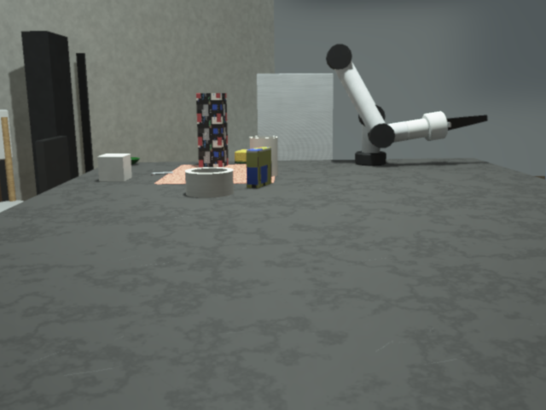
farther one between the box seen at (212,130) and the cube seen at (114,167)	box
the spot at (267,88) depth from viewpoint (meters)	2.56
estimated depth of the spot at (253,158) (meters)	1.20
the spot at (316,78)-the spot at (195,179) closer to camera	spot at (195,179)
